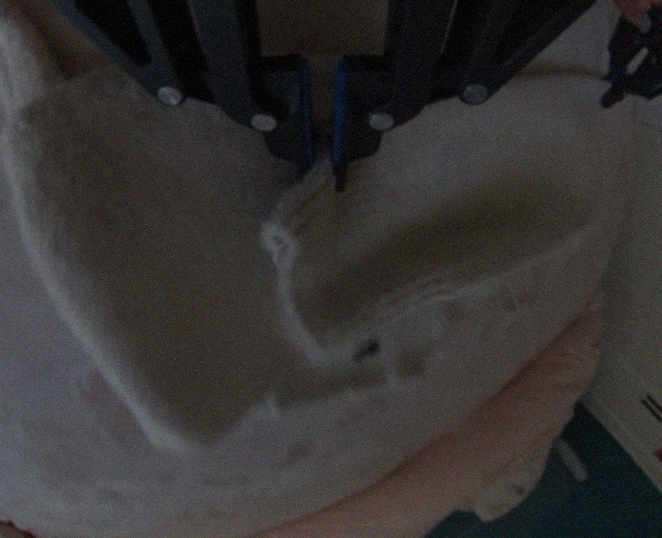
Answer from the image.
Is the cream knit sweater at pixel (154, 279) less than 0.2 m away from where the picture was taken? Yep
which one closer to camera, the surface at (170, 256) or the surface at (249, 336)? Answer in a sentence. Checking the surface at (170, 256) against the surface at (249, 336), the one with less depth is the surface at (170, 256).
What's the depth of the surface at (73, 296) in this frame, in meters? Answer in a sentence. The z-distance from the camera to the surface at (73, 296) is 0.072 m.
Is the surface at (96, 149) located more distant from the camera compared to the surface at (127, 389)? Nope
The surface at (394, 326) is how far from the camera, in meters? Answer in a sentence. Along the camera's viewing axis, the surface at (394, 326) is 0.198 m out.
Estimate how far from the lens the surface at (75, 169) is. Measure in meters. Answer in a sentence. The surface at (75, 169) has a depth from the camera of 0.060 m.
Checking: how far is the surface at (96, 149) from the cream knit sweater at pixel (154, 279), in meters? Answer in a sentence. A string stretched from the surface at (96, 149) to the cream knit sweater at pixel (154, 279) would measure 0.048 m.
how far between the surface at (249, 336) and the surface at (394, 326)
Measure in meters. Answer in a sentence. The vector from the surface at (249, 336) to the surface at (394, 326) has a length of 0.103 m.
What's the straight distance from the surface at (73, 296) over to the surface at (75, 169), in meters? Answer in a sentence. As the crow flies, the surface at (73, 296) to the surface at (75, 169) is 0.041 m.
